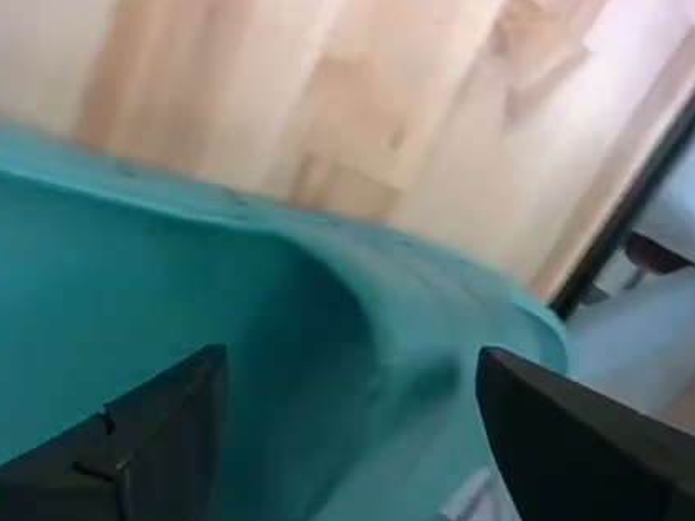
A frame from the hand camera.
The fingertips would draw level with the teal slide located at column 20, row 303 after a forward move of 2.3 centimeters.
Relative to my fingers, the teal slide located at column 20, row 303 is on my left.
